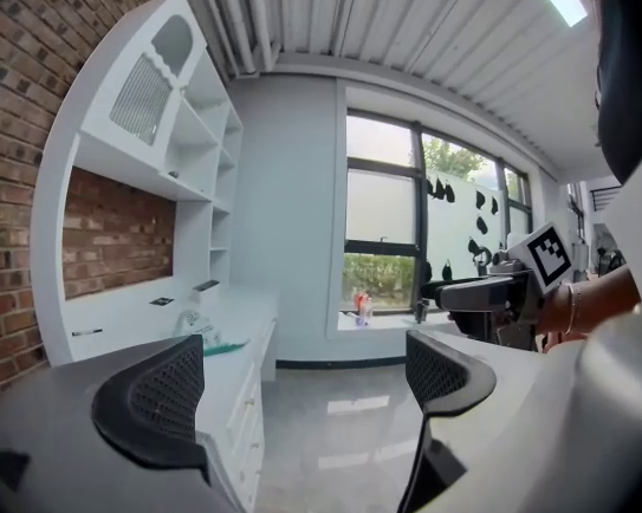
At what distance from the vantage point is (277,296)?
3.442 feet

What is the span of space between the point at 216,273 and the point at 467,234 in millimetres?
2804

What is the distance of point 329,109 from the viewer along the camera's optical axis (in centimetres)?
135.0

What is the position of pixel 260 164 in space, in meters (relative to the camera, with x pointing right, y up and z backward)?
(-0.468, 0.726, -1.265)

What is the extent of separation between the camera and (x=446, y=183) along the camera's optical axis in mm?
1923

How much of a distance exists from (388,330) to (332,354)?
1.772ft

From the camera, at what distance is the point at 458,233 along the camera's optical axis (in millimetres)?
1978

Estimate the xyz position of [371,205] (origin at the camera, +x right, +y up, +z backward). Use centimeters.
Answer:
(52.5, 52.3, -177.6)

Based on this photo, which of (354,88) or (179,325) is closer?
(179,325)

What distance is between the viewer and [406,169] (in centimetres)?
179.2

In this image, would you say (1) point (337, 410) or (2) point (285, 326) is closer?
(1) point (337, 410)

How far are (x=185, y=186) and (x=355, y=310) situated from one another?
1.730 meters

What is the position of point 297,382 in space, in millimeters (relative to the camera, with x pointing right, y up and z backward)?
(-174, -1019, -1281)

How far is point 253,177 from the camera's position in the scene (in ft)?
4.131

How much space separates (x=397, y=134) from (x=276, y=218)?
1794mm

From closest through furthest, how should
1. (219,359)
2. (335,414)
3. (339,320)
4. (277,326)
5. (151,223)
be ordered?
(219,359) → (151,223) → (335,414) → (277,326) → (339,320)

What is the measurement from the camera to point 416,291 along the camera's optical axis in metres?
1.878

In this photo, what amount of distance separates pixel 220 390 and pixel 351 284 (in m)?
1.596

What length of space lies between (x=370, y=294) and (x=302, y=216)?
1087 mm

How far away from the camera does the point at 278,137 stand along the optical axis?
128.4 cm

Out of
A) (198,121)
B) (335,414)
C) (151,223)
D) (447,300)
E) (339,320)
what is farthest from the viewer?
(339,320)

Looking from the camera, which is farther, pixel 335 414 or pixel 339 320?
pixel 339 320

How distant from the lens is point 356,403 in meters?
1.104
